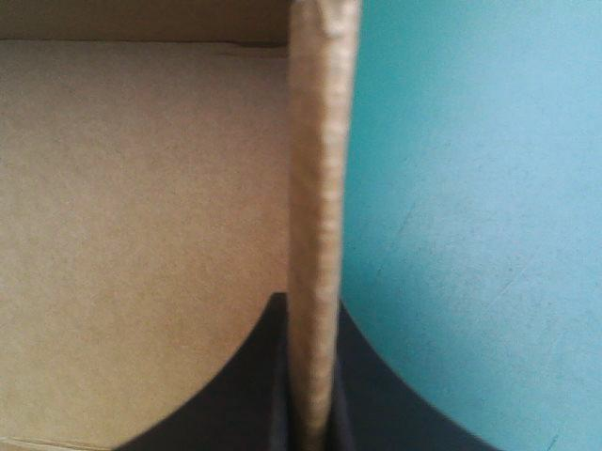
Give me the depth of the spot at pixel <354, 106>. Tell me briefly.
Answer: Somewhere near 39.9 cm.
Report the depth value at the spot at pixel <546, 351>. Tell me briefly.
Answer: About 30.6 cm from the camera.
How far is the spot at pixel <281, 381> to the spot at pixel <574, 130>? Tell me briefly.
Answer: Roughly 33.8 cm in a straight line.
